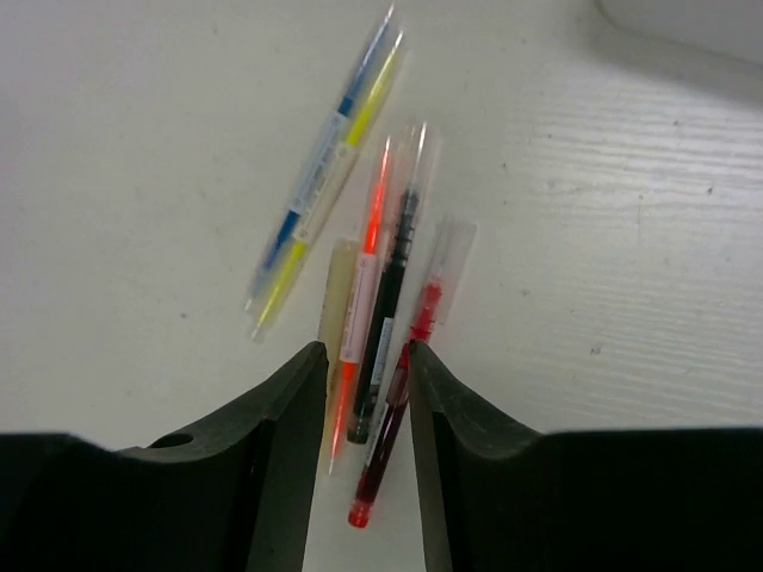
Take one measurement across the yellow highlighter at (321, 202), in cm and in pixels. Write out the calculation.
Physical size ≈ 14.9 cm
Edges: (252, 337), (400, 51)
Size in the image = √((400 - 252)² + (337 - 51)²) = 322 px
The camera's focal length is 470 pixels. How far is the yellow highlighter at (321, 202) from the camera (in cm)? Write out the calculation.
Distance = focal length · physical size / size in the image = 470 · 14.9 / 322 = 21.7 cm
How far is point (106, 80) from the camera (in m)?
0.264
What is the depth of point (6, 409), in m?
0.285
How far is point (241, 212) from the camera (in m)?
0.233
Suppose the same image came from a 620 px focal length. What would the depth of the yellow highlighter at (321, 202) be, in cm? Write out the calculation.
Distance = focal length · physical size / size in the image = 620 · 14.9 / 322 = 28.7 cm
